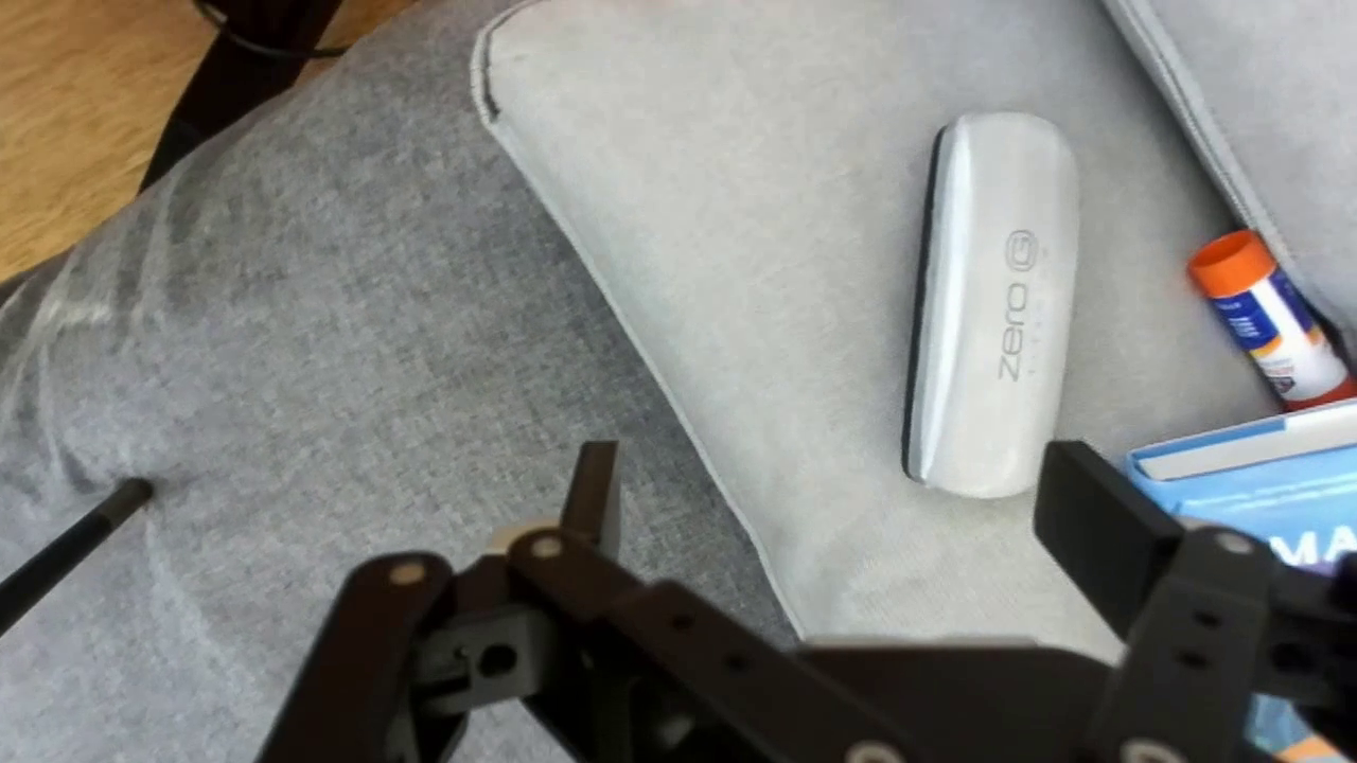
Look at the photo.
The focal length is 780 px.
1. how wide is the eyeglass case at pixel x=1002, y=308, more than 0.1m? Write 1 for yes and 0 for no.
0
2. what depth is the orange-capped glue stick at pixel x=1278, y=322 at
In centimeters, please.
Approx. 34.8cm
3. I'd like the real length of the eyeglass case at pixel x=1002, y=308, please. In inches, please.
Approx. 6.3in
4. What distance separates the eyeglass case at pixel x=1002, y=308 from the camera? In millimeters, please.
Approx. 317mm
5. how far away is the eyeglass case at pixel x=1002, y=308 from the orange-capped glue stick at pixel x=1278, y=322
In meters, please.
Approx. 0.139m
